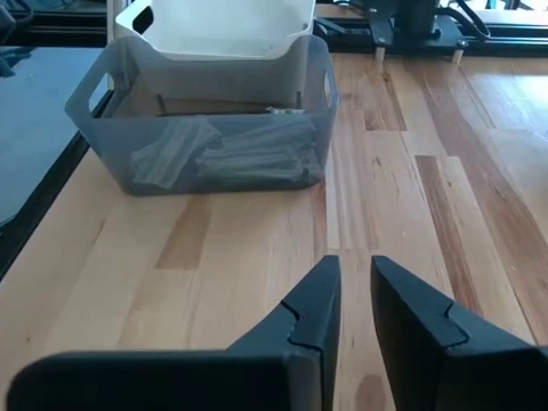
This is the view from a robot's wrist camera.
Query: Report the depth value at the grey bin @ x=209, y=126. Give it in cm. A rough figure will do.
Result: Somewhere near 27cm.
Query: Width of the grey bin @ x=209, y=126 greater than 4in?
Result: Yes
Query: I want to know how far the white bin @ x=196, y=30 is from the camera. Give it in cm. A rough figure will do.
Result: About 47cm from the camera.
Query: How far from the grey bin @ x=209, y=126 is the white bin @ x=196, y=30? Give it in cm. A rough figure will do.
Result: roughly 27cm
